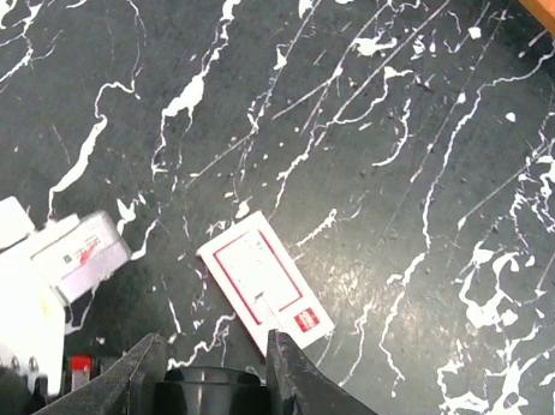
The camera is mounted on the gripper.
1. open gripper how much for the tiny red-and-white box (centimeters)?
3.6 centimeters
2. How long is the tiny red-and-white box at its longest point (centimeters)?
6.8 centimeters
